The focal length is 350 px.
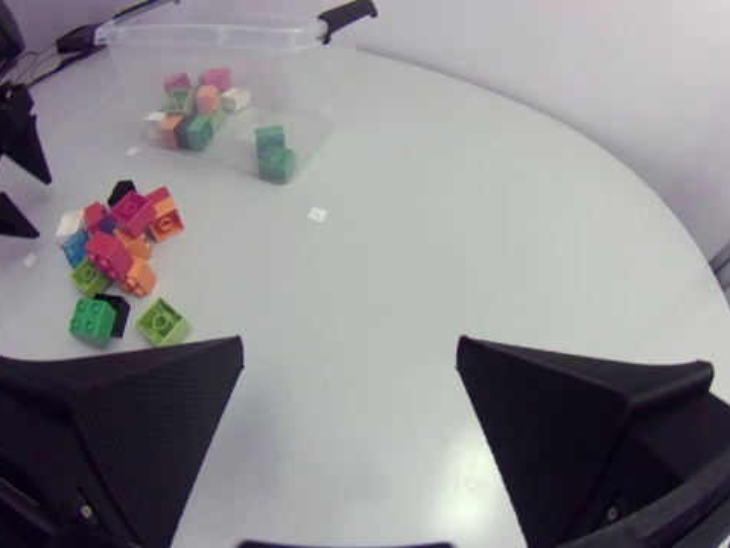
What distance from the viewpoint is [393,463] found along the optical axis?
221 mm

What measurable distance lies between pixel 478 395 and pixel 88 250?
27.9 centimetres

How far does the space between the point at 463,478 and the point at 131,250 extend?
329mm

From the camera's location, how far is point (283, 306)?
0.913 ft

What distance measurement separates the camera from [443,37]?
534 mm

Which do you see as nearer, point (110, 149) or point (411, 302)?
point (411, 302)

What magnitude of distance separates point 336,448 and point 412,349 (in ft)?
0.323

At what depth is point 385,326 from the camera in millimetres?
280

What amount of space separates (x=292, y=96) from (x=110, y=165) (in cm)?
28.7

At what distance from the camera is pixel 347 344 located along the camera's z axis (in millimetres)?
267

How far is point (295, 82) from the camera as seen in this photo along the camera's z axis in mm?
248

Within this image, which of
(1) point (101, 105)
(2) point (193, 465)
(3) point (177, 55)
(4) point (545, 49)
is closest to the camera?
(2) point (193, 465)

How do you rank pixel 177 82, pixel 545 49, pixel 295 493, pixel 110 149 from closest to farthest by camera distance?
pixel 295 493
pixel 177 82
pixel 110 149
pixel 545 49

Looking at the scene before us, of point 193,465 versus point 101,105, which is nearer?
point 193,465

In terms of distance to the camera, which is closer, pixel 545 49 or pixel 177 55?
pixel 177 55

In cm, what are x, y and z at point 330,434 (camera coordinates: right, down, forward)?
(-2.4, 11.5, 22.7)

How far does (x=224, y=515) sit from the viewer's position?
182 millimetres

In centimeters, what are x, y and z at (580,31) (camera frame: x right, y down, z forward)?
(39.2, -42.5, 41.3)

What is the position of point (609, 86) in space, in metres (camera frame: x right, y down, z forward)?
(0.472, -0.349, 0.465)

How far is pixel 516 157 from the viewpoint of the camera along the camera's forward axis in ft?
1.465

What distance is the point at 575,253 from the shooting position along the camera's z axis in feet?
1.174

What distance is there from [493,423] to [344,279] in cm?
22.7

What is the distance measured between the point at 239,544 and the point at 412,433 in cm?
15.1
